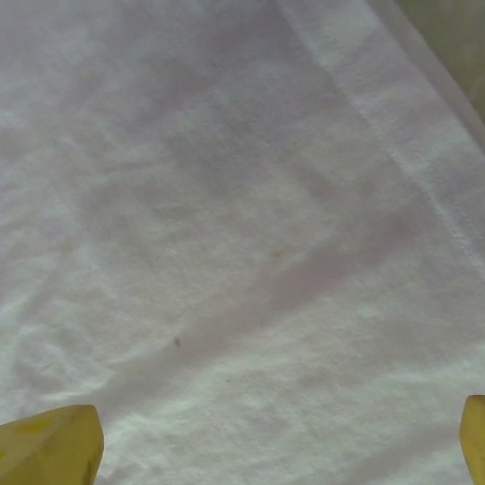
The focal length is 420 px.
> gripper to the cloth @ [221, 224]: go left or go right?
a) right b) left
b)
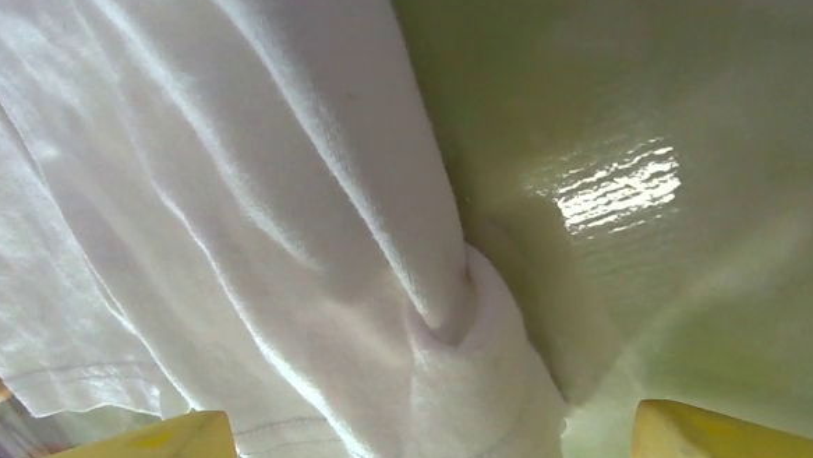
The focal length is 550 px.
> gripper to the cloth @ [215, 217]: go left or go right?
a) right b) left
b)
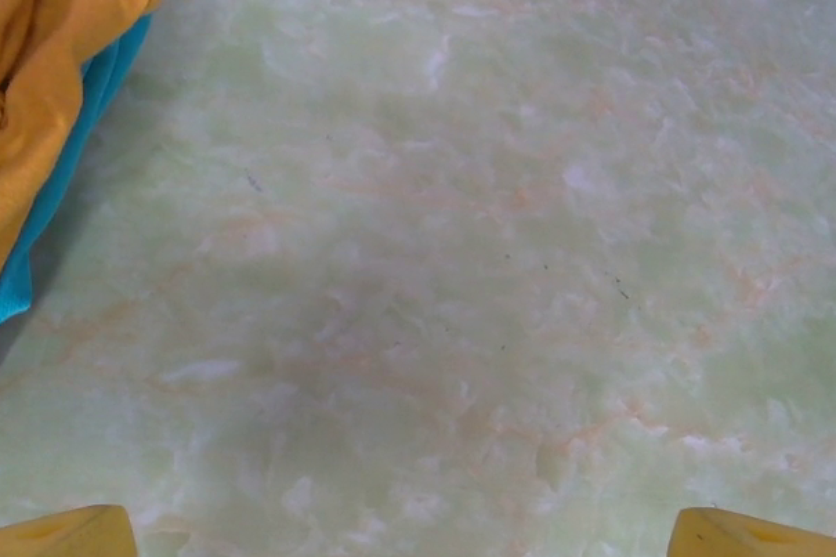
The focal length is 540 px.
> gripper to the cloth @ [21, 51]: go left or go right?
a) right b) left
b)
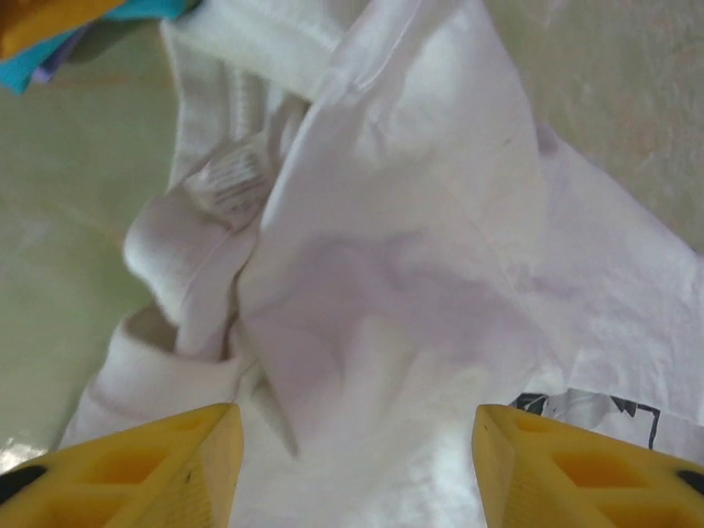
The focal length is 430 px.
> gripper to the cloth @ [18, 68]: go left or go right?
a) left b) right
a)
